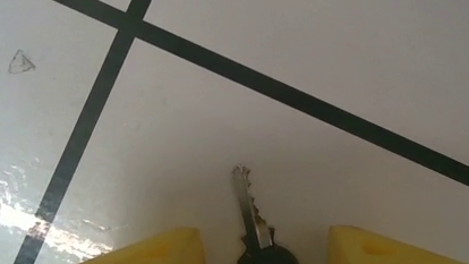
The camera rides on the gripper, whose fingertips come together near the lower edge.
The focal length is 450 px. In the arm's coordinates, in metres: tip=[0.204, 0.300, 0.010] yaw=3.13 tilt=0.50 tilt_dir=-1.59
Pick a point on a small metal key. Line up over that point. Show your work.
Small metal key: pixel (255, 223)
Spot straight below the gripper: (264, 249)
Error right in the picture ~ -0.002 m
Error up in the picture ~ 0.005 m
Picture right, in the arm's axes = (cos(yaw), sin(yaw)) = (cos(3.13), sin(3.13)) = (-1.000, 0.012)
Picture up, in the arm's axes = (-sin(yaw), cos(yaw)) = (-0.012, -1.000)
Move = error right * picture right + error up * picture up = -0.002 * (-1.000, 0.012) + 0.005 * (-0.012, -1.000) = (0.002, -0.005) m
Goal = tip + move = (0.204, 0.300) + (0.002, -0.005) = (0.206, 0.295) m
Length of the move = sqrt(0.002**2 + (-0.005)**2) = 0.005 m
Lined up to begin with (within 0.02 m)? 0.005 < 0.02, so yes
